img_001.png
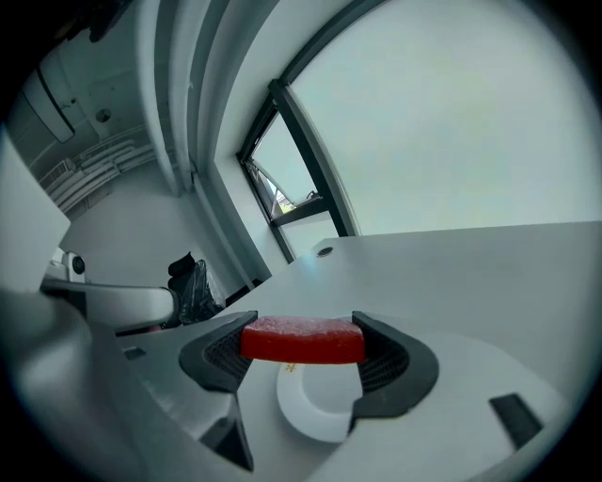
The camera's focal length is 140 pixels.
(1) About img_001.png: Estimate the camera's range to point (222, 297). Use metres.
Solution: around 1.21 m
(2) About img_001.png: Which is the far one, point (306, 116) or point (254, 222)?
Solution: point (254, 222)
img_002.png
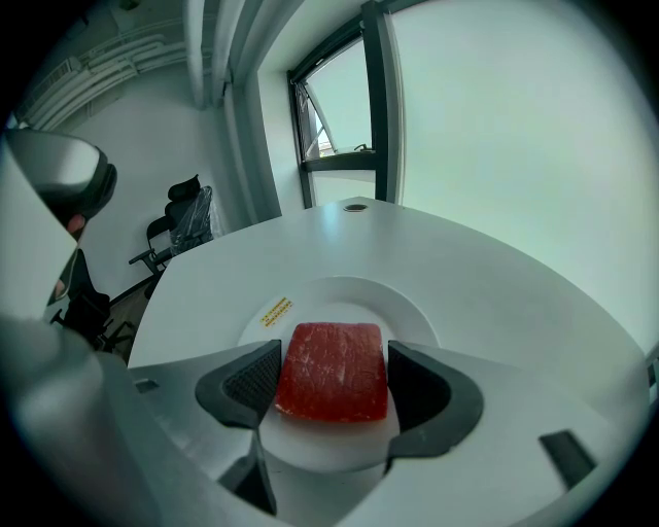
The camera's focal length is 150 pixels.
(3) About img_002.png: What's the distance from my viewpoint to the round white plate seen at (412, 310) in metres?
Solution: around 0.11 m
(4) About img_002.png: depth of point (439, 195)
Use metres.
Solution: around 0.55 m
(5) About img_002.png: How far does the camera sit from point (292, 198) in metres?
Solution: around 1.36 m
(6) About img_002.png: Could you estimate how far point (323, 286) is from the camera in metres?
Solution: around 0.15 m
